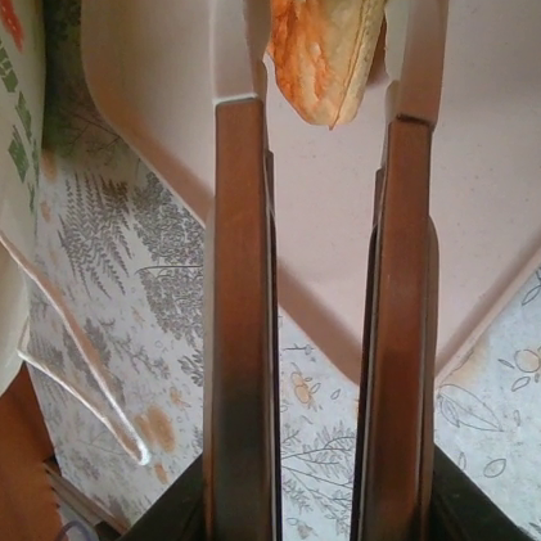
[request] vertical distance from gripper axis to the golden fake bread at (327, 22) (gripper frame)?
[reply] 3.0 inches up
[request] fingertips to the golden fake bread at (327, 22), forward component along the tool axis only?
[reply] Around 2.7 inches
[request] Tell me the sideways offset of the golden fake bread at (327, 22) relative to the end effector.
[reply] 0.1 inches to the right
